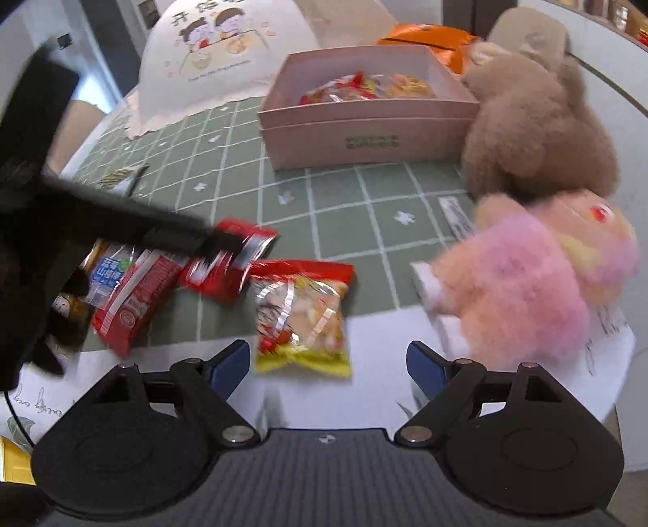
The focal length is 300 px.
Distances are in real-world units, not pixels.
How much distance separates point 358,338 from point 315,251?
76 millimetres

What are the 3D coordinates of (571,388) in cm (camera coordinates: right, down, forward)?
(15.5, 7.3, 13.4)

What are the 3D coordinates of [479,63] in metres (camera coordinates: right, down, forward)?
(0.172, -0.236, 0.247)

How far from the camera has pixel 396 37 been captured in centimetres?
33.2

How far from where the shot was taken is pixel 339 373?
168 millimetres

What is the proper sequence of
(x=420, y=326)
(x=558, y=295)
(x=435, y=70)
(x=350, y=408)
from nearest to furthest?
(x=558, y=295) < (x=350, y=408) < (x=420, y=326) < (x=435, y=70)

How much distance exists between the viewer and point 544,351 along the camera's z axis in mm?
131

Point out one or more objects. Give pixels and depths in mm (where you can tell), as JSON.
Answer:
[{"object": "white mesh food cover", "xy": [218, 69]}, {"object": "orange bag", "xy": [429, 36], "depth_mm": 310}]

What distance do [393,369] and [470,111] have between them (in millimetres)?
218

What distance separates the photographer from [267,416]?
16.4cm

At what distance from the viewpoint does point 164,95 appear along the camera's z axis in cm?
41.3

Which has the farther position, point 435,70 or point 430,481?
point 435,70

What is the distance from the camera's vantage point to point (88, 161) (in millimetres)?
441

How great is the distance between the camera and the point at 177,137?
1.241 ft

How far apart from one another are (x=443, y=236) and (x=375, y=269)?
0.196ft

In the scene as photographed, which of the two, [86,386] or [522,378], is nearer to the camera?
[522,378]

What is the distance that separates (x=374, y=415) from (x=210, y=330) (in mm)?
125

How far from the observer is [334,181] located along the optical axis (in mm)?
263
